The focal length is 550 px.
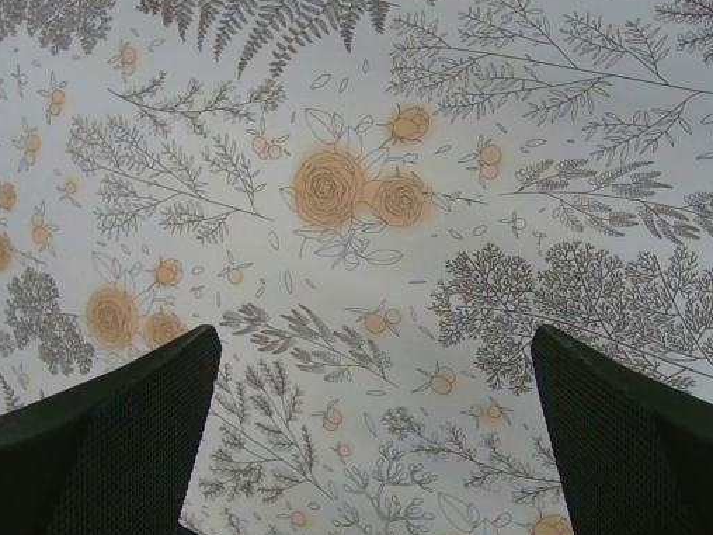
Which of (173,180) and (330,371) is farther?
(173,180)

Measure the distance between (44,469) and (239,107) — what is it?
0.881ft

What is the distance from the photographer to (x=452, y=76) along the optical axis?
27.3 centimetres

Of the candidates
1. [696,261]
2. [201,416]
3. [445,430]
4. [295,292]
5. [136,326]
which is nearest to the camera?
[201,416]

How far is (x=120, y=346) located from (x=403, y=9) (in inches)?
10.47

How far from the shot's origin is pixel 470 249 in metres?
0.278

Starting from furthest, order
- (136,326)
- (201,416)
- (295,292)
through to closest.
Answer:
(136,326)
(295,292)
(201,416)

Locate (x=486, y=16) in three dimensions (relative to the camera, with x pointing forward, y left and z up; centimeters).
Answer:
(26.5, -6.3, 12.2)

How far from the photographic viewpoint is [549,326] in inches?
5.69

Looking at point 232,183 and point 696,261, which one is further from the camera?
point 232,183

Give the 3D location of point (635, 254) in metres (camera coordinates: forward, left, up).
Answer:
(0.252, -0.131, 0.006)

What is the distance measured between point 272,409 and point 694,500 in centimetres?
27.6

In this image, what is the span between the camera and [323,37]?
0.294m

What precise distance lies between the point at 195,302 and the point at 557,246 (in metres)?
0.210

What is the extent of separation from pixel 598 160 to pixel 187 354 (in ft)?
0.688

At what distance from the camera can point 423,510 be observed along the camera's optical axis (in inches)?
11.82

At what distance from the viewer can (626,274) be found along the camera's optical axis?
25.4cm

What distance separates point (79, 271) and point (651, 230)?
0.339 meters

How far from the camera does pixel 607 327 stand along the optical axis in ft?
0.851

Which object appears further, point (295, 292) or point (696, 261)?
point (295, 292)

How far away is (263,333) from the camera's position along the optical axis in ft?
1.061

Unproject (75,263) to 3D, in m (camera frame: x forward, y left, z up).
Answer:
(0.366, 0.184, 0.003)

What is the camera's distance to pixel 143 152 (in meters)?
0.340
